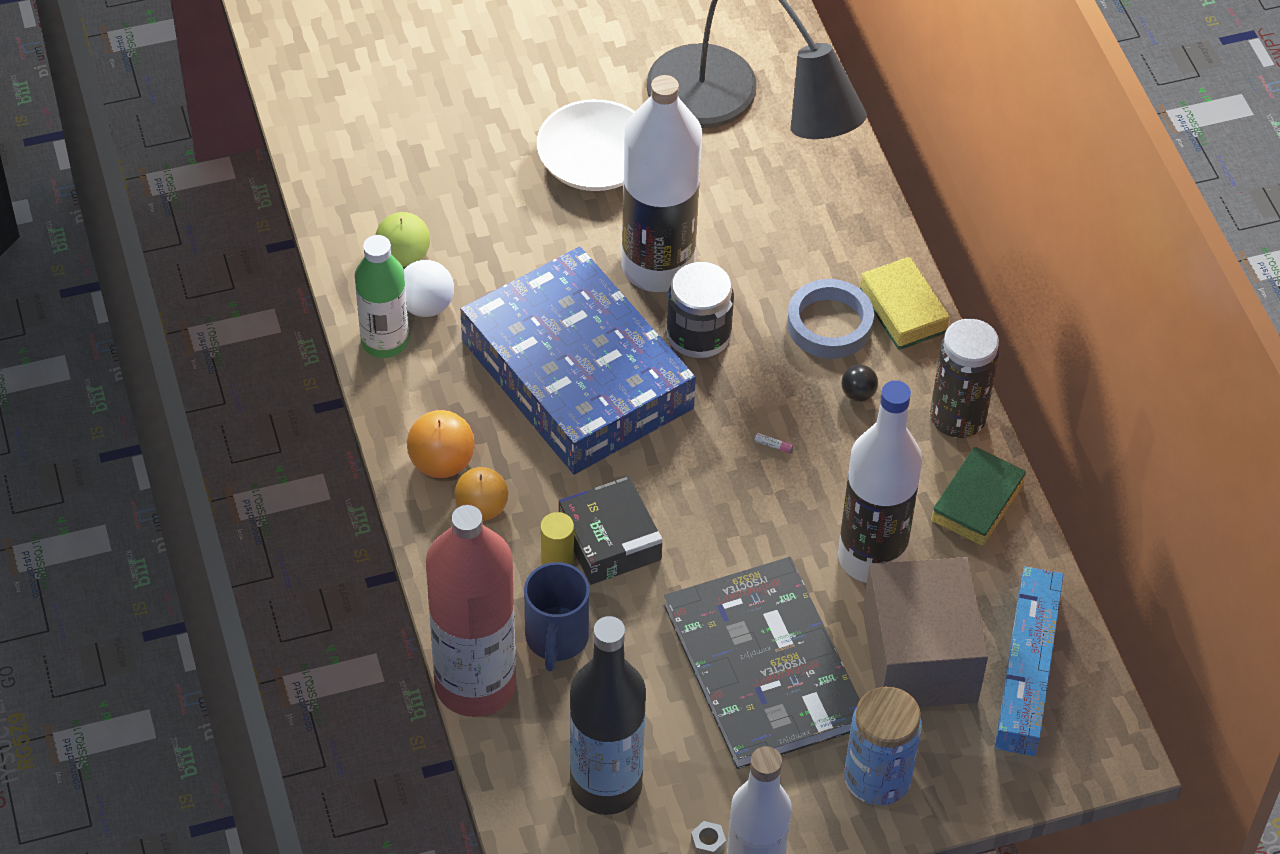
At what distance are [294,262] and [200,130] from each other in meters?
0.281

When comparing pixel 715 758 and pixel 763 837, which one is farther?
pixel 715 758

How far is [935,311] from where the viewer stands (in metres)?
3.406

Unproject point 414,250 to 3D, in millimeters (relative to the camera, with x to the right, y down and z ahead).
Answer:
(-266, -208, 3433)

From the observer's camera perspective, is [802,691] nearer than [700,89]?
Yes

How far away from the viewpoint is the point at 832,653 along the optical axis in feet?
10.290

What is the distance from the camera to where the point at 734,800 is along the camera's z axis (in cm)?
288.6

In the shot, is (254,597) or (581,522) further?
(254,597)

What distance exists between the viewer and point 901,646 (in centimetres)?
305.8

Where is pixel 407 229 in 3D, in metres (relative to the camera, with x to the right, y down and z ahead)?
(-0.274, -0.233, 3.430)

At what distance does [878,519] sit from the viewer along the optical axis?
10.226ft

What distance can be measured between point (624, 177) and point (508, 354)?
24.4 cm

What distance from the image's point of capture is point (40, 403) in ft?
14.788

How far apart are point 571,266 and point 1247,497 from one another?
0.856 m

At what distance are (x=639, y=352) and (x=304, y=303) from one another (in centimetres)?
142.0

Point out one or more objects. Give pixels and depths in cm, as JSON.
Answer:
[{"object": "jar", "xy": [700, 310], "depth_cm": 332.5}, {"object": "ball", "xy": [427, 288], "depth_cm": 337.7}]

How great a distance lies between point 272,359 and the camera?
4.567 m

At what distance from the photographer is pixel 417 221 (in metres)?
3.442
